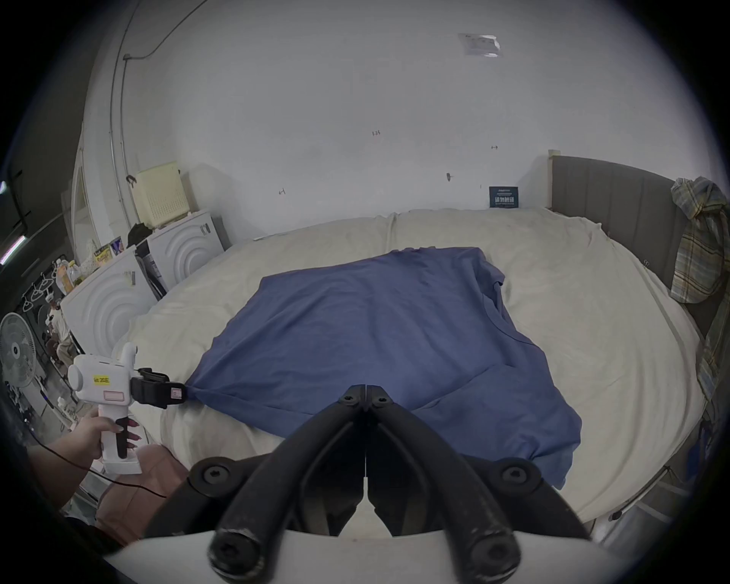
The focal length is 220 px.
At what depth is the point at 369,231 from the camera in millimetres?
853

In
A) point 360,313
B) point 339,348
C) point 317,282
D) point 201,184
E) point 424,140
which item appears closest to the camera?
point 339,348

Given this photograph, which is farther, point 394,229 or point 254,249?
point 254,249

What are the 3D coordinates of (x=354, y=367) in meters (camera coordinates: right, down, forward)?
(-0.016, 0.112, 0.312)

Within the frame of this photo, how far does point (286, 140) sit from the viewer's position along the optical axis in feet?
3.33

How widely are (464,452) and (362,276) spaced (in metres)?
0.43

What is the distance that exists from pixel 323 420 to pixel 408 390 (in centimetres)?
21.3

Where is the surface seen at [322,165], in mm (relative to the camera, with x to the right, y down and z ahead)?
(-241, -714, 1074)

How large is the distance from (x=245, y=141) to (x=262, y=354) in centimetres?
142.1

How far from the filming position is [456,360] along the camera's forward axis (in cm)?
28.3

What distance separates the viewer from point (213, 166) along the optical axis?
1.17 m

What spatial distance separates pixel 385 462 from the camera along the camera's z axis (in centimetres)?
7.0

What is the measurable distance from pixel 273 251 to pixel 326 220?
46.6cm

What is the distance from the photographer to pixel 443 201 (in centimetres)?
104.8

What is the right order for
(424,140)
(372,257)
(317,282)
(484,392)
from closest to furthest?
1. (484,392)
2. (317,282)
3. (372,257)
4. (424,140)

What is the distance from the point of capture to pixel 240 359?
13.75 inches

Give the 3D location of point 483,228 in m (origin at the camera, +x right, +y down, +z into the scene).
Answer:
(0.421, -0.227, 0.677)

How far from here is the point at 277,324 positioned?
42.5cm

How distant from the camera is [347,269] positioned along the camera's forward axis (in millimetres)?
562

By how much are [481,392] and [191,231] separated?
1.65 metres

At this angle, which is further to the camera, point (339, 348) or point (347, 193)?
point (347, 193)

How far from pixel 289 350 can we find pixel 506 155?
4.199ft

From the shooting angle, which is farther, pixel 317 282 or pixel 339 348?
pixel 317 282
